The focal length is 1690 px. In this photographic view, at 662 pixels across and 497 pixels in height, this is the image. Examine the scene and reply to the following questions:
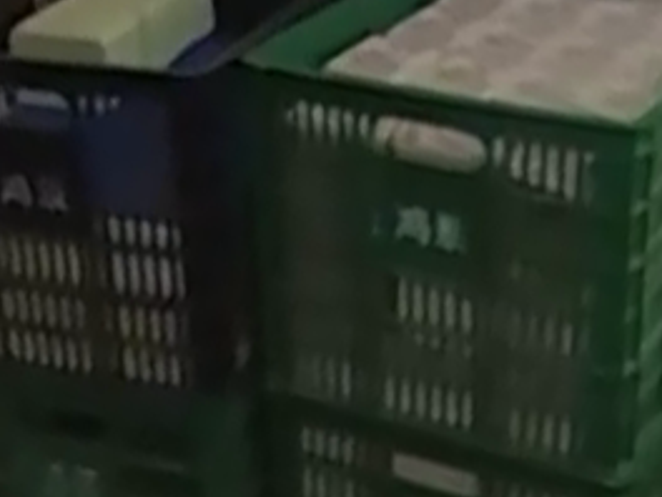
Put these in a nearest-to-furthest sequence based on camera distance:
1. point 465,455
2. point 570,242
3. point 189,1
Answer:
point 570,242 → point 465,455 → point 189,1

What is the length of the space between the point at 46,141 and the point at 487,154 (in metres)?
0.488

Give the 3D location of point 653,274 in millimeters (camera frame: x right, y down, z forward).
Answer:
(322, 26, 1681)

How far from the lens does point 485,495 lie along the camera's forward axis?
179.0 centimetres

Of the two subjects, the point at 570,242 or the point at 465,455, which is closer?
the point at 570,242

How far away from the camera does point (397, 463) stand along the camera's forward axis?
1836 millimetres

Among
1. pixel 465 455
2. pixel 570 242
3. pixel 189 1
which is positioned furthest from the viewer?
pixel 189 1

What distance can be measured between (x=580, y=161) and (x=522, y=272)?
148 millimetres

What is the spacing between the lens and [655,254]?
167.5 cm

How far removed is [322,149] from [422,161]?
116 mm

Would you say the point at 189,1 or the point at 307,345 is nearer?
the point at 307,345

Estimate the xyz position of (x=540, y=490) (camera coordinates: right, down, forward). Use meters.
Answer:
(0.218, 0.251, 1.743)

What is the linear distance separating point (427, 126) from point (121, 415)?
0.527m

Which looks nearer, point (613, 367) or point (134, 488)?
point (613, 367)

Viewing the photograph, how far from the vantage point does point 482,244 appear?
1.692 metres

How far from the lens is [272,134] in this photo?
5.723ft

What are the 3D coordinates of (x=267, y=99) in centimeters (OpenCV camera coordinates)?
(-6.5, -15.1, 170.9)

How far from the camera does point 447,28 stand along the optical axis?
73.19 inches

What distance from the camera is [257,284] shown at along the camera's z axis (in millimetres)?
1839

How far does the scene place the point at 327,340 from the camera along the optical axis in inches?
72.61

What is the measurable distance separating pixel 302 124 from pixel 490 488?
0.434 m

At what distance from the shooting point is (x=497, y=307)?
171.2 cm

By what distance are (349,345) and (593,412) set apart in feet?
0.928
